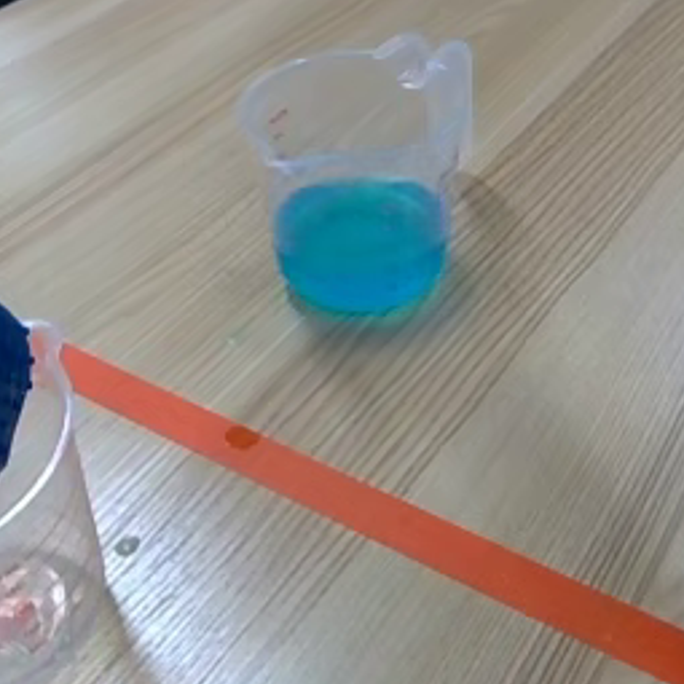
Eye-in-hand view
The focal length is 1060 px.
* **the blue liquid est. width:** 0.071 meters
